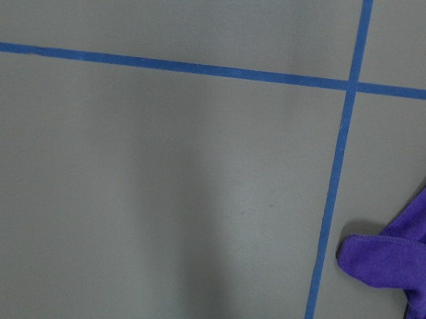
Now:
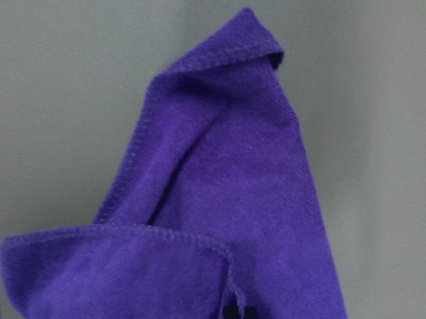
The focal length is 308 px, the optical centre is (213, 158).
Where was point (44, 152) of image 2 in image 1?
[365, 196]
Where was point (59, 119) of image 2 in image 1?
[376, 181]
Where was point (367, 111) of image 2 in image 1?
out of view
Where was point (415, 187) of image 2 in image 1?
out of view
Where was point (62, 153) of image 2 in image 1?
[374, 198]
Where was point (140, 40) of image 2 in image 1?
out of view
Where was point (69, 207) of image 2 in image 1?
[370, 225]
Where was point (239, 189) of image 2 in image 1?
out of view
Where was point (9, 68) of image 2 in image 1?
[358, 154]
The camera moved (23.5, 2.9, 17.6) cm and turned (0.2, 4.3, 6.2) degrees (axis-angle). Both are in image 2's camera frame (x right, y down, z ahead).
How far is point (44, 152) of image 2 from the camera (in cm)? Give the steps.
Same point in image 1: (365, 196)
Lens distortion: small
Corrected for the turn = (365, 196) rotated by (-0.2, -4.3, -6.2) degrees = (340, 181)
Disparity in x = 340 - 44 = 296 px
Pixels from centre = 340 - 213 = 127 px
Depth = (focal length * move right - pixels from centre * move ahead) / disparity = (308 * 23.5 - 127 * 17.6) / 296 = (7238 - 2235.2) / 296 = 5002.8 / 296 = 16.9 cm
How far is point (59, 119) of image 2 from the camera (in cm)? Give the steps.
Same point in image 1: (376, 181)
Lens distortion: small
Corrected for the turn = (376, 181) rotated by (-0.2, -4.3, -6.2) degrees = (349, 165)
Disparity in x = 349 - 59 = 290 px
Pixels from centre = 349 - 213 = 136 px
Depth = (focal length * move right - pixels from centre * move ahead) / disparity = (308 * 23.5 - 136 * 17.6) / 290 = (7238 - 2393.6) / 290 = 4844.4 / 290 = 16.7 cm
